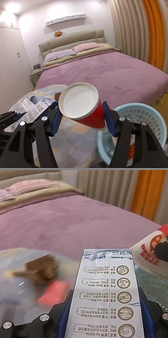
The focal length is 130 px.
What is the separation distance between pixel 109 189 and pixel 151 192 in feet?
2.372

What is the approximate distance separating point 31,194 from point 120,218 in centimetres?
106.0

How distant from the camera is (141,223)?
3.614 feet

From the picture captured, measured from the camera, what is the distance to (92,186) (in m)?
2.196

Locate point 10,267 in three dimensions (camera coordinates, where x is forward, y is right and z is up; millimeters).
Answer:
(304, -194, -32)

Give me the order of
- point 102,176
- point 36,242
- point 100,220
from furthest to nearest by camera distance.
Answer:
point 102,176 → point 100,220 → point 36,242

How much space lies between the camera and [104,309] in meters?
0.088

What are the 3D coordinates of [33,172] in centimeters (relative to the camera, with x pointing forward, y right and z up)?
(169.5, -86.7, 128.0)

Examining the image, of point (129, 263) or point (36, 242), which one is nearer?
point (129, 263)

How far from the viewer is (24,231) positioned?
857mm

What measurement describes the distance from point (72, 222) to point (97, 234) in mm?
250

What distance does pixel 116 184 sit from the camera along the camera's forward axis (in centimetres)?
182.8

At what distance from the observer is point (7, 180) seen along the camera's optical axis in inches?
57.35

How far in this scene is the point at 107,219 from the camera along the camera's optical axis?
107.8 centimetres

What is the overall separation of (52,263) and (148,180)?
1.816 meters

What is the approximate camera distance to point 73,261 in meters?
0.342

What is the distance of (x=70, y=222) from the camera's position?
3.251 ft

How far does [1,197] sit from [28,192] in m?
0.346

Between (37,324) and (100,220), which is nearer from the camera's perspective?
(37,324)

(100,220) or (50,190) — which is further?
(50,190)

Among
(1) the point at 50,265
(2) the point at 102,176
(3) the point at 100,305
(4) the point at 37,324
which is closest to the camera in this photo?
(4) the point at 37,324

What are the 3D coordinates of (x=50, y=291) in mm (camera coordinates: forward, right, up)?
(241, -65, -71)

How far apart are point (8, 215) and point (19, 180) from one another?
0.838 metres
